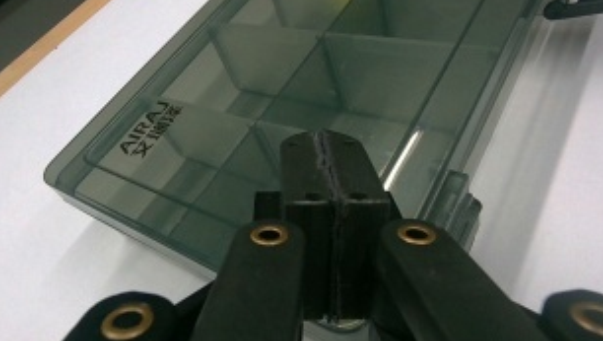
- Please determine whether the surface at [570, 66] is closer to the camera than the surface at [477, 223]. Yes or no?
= No
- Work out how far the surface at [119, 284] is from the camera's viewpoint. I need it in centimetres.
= 17.4
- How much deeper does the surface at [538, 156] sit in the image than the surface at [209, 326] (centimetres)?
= 9.9
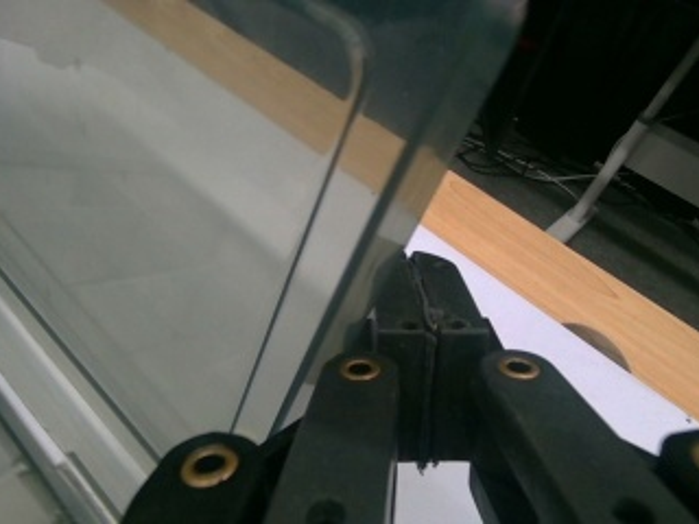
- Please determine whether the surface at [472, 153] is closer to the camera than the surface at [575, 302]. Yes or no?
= No
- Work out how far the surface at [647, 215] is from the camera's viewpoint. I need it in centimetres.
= 169.6
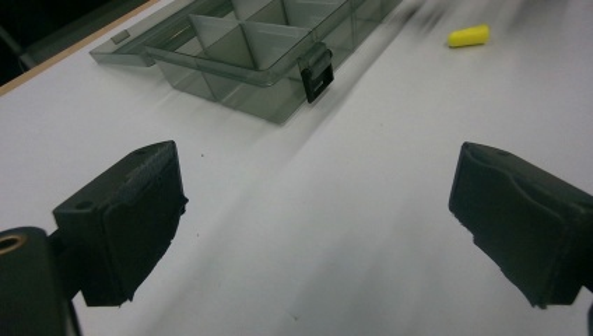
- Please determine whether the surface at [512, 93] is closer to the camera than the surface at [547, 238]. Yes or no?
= No
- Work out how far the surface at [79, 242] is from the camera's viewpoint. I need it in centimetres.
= 6.2
